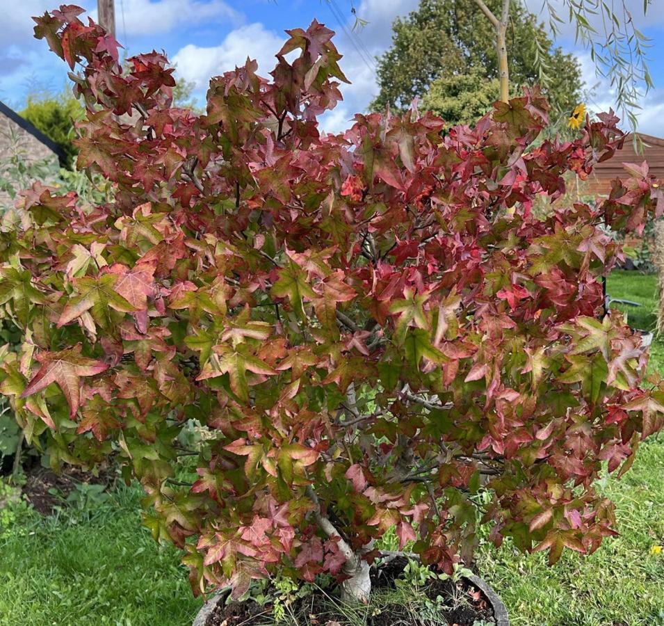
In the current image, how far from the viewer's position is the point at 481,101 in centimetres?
2409

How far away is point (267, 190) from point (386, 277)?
1.08ft

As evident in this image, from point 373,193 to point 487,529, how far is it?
2403mm

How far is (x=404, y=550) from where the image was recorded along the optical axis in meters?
3.00

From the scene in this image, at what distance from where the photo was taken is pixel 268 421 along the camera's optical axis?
1.38 meters

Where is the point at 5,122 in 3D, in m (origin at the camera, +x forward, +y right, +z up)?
(13.82, -6.71, 3.91)

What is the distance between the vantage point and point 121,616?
270 cm

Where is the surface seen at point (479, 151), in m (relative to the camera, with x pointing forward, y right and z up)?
(1.61, 0.35, 0.39)

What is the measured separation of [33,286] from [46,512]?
2.81 meters

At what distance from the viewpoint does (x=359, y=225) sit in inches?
59.9

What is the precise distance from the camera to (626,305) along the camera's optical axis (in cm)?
892

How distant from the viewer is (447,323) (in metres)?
1.18

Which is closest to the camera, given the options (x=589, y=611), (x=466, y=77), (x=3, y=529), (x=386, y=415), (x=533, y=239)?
(x=533, y=239)

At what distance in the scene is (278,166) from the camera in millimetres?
1360

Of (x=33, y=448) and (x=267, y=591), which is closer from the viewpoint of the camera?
(x=267, y=591)

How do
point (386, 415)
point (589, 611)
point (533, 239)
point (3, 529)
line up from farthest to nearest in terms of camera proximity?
point (3, 529)
point (589, 611)
point (386, 415)
point (533, 239)

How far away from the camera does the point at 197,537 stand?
186 cm

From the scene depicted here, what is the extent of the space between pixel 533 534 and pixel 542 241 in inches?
27.7

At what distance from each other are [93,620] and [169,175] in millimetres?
2067

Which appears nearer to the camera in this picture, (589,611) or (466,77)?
(589,611)

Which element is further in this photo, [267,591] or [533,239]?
[267,591]

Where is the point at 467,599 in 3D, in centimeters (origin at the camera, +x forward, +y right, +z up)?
(227, 46, -97)

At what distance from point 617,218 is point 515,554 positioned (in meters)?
1.97
